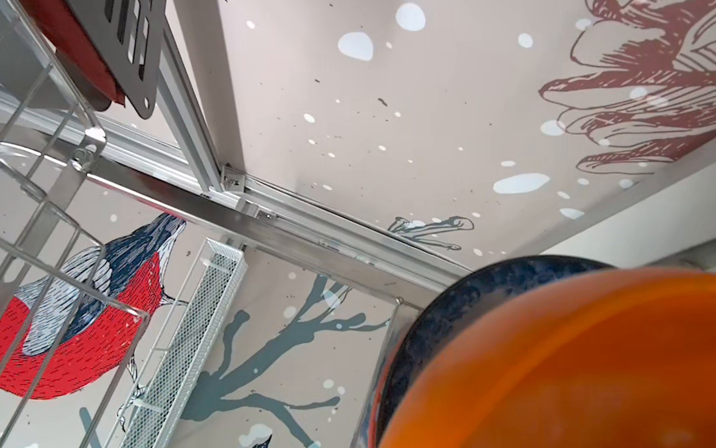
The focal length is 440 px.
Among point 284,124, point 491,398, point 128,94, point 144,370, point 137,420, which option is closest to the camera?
point 491,398

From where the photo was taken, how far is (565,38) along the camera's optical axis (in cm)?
28.4

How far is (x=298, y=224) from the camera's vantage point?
0.68m

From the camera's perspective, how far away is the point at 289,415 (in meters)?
0.62

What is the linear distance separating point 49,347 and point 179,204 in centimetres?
51.9

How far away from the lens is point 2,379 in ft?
1.96

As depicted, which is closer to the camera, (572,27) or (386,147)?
(572,27)

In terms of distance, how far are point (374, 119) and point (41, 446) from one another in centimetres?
58.3

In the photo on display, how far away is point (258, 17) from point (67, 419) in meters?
0.55

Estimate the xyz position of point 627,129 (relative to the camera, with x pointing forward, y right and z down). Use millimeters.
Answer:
(321, 200, -66)

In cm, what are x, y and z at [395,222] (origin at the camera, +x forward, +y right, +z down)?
(63.3, 5.5, -0.1)

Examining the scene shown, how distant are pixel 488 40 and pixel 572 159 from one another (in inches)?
5.20

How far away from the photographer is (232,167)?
67.8 centimetres

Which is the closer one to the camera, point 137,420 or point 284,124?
point 284,124

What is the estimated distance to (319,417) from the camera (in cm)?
62.4

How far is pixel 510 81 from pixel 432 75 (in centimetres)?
6.3

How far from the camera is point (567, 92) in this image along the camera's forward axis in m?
0.32

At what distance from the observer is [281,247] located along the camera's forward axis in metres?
0.23

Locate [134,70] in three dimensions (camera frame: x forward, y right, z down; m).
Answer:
(0.233, -0.116, -0.075)

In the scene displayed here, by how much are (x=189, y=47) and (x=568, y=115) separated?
37.1 centimetres

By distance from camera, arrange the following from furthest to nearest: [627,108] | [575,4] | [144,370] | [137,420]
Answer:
[144,370], [137,420], [627,108], [575,4]

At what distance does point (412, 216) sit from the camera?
23.45 inches

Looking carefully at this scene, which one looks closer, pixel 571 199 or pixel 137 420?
pixel 571 199
